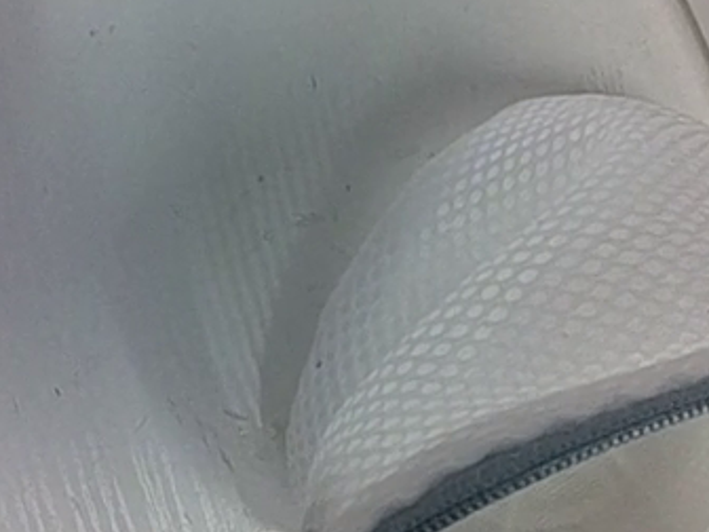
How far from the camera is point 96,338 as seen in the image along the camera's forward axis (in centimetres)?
17.1

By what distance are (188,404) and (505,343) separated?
0.107m

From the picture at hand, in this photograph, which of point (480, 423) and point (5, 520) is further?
point (5, 520)

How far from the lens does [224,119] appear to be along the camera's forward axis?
0.175 meters

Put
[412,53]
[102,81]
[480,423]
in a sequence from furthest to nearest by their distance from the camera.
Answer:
1. [412,53]
2. [102,81]
3. [480,423]

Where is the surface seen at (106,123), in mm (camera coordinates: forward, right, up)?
(167, -61, 34)

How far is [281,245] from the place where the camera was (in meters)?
0.181

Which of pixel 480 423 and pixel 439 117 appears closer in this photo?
pixel 480 423

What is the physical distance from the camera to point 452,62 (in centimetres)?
19.0

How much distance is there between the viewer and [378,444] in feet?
0.293

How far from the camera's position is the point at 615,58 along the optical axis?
0.673ft

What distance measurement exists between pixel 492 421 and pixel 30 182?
0.130 metres

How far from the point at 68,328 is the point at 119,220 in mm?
30

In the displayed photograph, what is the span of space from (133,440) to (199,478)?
0.020 metres

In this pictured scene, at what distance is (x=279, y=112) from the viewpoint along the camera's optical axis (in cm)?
17.9

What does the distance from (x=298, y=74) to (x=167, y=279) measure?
0.061m

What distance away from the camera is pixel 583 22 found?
0.660 feet

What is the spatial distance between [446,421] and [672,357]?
0.094ft

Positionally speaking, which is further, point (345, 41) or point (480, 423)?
point (345, 41)

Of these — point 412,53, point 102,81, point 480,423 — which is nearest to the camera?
point 480,423

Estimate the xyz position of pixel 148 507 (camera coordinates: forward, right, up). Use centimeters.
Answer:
(17.7, -5.3, -6.4)

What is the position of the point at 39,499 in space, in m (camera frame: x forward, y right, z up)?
(0.169, -0.081, -0.062)

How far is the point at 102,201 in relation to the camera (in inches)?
6.63
